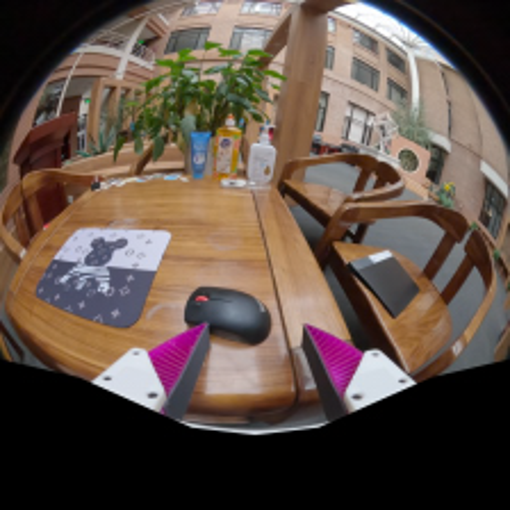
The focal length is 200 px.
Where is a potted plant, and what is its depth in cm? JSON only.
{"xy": [183, 99], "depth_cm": 75.1}
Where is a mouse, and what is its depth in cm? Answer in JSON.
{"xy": [231, 315], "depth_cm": 19.7}
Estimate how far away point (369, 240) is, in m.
1.70
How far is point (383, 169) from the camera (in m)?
1.04
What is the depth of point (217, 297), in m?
0.21
